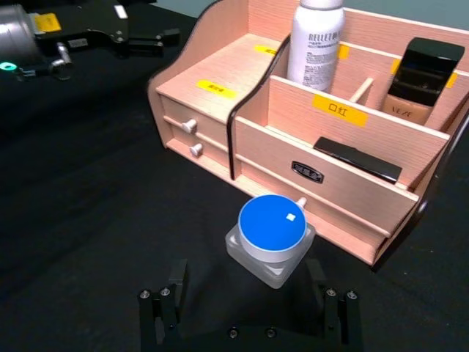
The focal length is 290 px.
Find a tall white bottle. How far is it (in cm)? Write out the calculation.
Location: (315, 44)
Opposite edges: (291, 38), (338, 46)
Size in the image = √((338 − 291)² + (46 − 38)²) = 48 px
True size ≈ 4.2 cm
Distance = focal length × true size / size in the image = 290 × 4.2 / 48 = 25.4 cm
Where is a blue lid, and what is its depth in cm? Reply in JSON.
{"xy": [270, 238], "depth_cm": 22.0}
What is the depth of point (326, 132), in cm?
27.6
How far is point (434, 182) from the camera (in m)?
0.19
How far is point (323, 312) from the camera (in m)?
0.13
